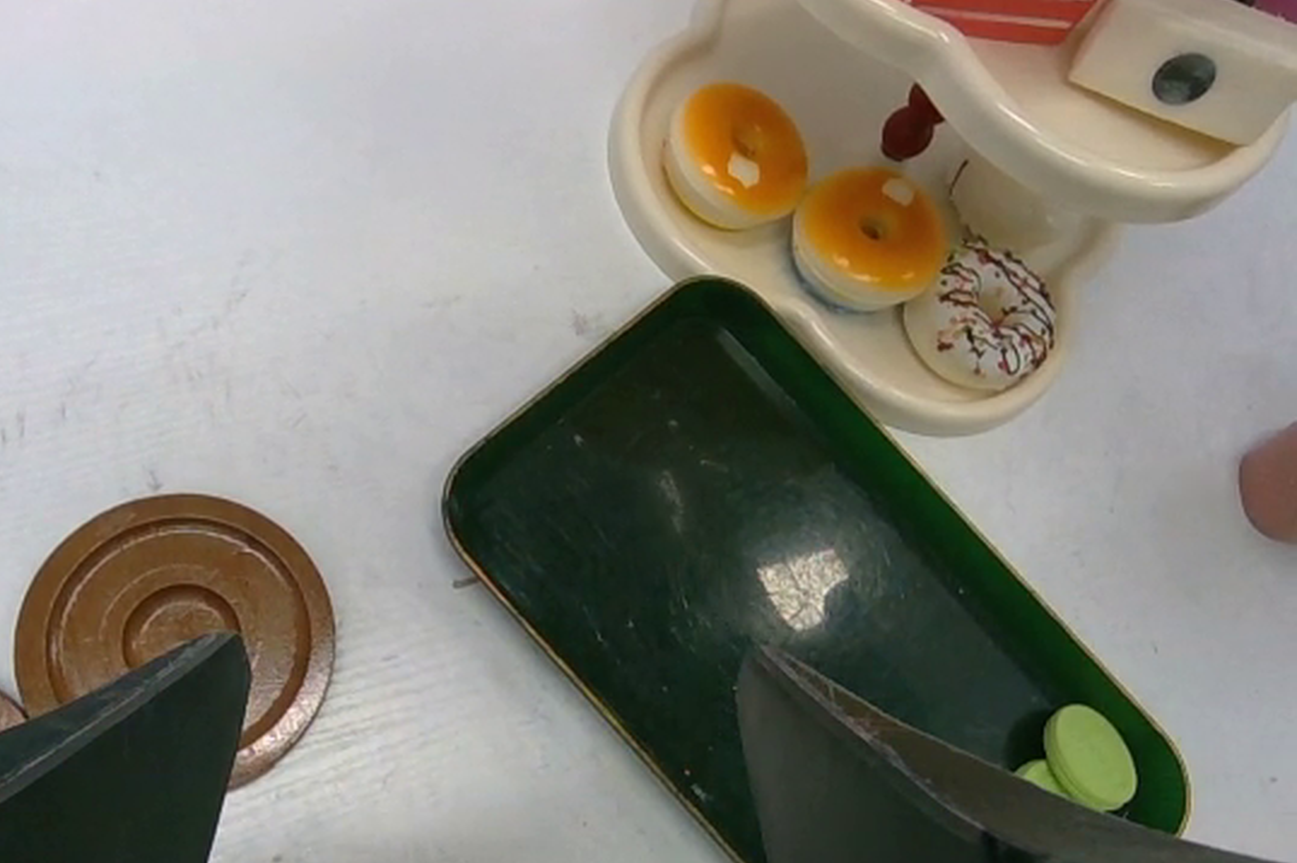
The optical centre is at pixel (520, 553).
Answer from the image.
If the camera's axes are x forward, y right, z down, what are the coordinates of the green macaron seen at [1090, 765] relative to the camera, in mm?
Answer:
(393, 239, 89)
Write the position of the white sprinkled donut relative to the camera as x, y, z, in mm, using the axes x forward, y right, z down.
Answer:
(423, 209, -102)
